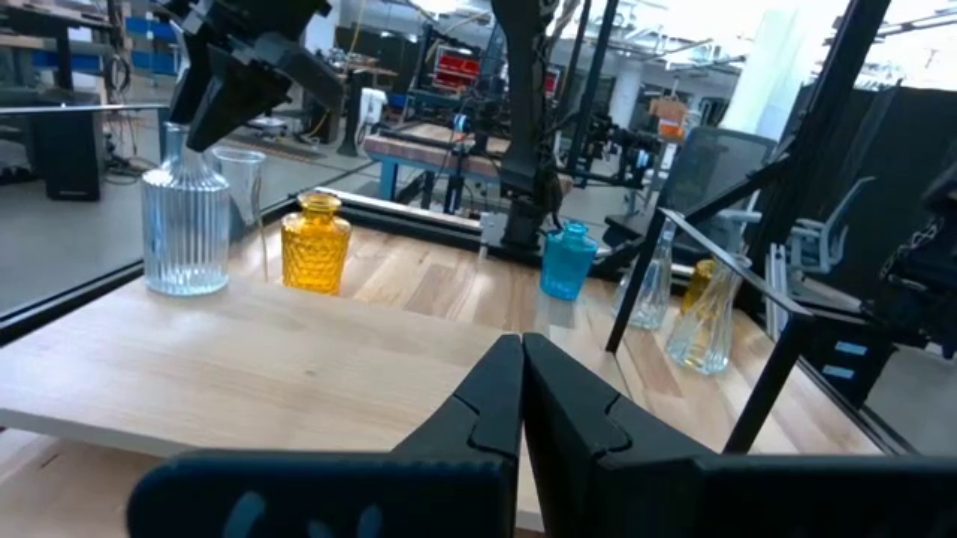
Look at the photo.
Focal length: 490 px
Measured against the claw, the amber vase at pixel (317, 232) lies left.
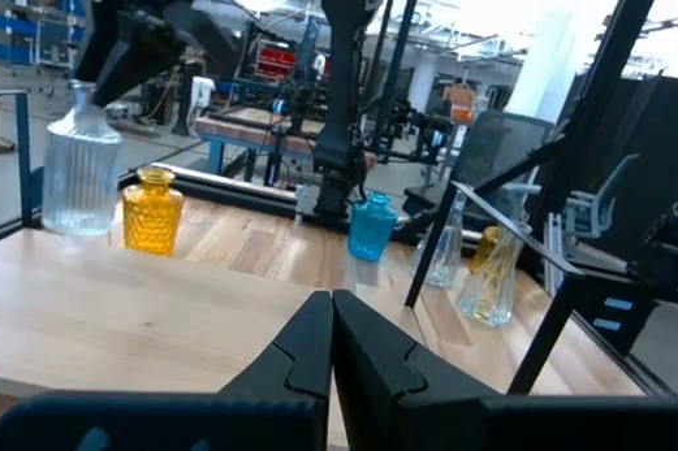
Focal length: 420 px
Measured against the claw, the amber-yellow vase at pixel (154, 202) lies left.
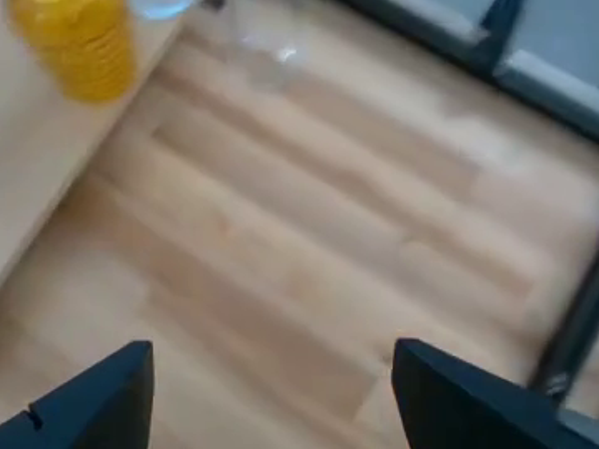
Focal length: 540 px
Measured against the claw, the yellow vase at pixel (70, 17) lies left.
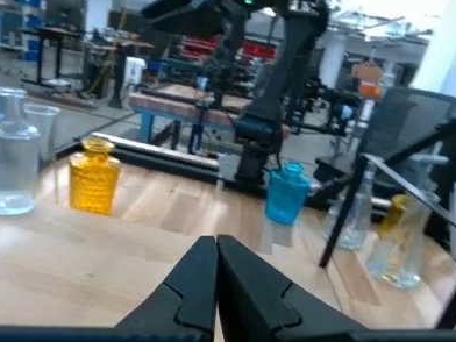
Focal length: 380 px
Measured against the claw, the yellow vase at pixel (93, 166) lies left.
